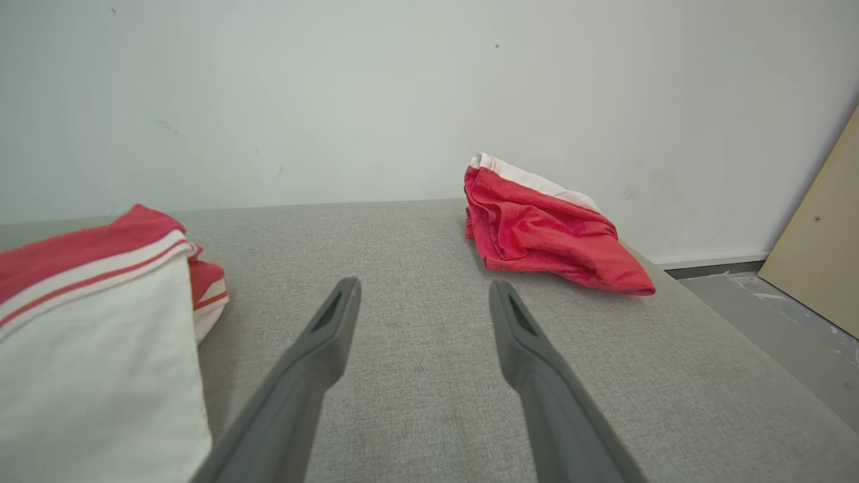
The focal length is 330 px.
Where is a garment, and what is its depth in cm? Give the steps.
Location: (538, 227)
Opposite edges: (468, 203), (649, 279)
Apparent size = sqrt((649 - 468)**2 + (279 - 203)**2) = 196 px
Physical size ~ 16.9 cm
Depth = focal length * physical size / apparent size = 330 * 16.9 / 196 = 28.5 cm
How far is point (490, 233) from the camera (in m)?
0.31
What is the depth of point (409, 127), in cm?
59.2
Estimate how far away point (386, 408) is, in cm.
19.0
